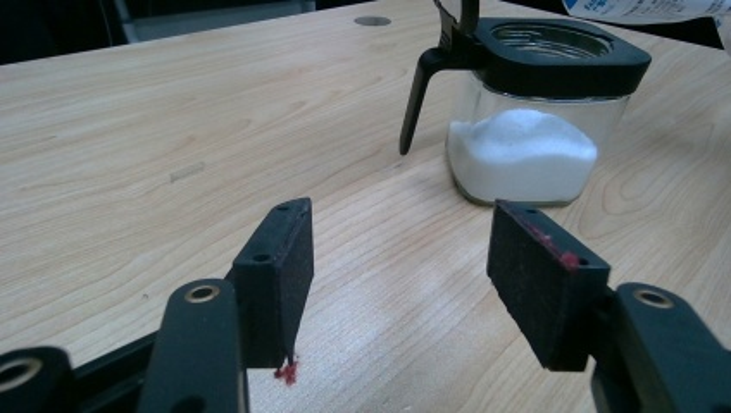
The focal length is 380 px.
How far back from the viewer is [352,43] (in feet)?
1.38

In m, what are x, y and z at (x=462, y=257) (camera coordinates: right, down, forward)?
(0.047, 0.025, 0.182)

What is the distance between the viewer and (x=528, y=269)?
0.269 feet

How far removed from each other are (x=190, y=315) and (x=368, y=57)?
0.37 meters

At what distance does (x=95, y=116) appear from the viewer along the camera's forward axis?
280 millimetres

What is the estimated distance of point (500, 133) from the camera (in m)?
0.19

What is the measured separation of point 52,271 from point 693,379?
0.22 metres

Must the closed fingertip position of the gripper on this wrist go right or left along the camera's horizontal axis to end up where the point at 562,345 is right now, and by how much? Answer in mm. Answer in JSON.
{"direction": "right", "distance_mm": 29}

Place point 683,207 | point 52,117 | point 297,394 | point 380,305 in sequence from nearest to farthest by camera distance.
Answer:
point 297,394 < point 380,305 < point 683,207 < point 52,117

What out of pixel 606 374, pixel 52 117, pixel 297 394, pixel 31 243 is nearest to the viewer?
pixel 606 374

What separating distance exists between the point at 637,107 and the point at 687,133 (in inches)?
1.80

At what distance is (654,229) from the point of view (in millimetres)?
200

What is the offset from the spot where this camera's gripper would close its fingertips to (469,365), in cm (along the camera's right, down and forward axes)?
(3.0, 5.3, 2.8)

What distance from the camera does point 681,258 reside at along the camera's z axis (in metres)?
0.18

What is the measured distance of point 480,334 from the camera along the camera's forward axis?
0.495 ft

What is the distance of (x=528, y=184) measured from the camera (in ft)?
0.65

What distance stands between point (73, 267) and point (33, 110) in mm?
192

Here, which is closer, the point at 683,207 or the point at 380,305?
the point at 380,305

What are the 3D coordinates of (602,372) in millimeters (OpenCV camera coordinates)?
(42, 29, 66)

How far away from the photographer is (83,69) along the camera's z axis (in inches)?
13.63

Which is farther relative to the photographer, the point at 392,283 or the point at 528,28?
the point at 528,28

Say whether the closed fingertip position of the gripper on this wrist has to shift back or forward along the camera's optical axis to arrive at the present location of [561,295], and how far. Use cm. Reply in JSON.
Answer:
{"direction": "back", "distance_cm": 4.3}

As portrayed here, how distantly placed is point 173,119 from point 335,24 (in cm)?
27.8

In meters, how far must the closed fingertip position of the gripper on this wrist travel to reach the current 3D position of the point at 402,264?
0.07

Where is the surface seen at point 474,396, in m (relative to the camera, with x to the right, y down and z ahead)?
(0.039, 0.068, 0.132)

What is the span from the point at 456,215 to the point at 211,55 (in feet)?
1.04
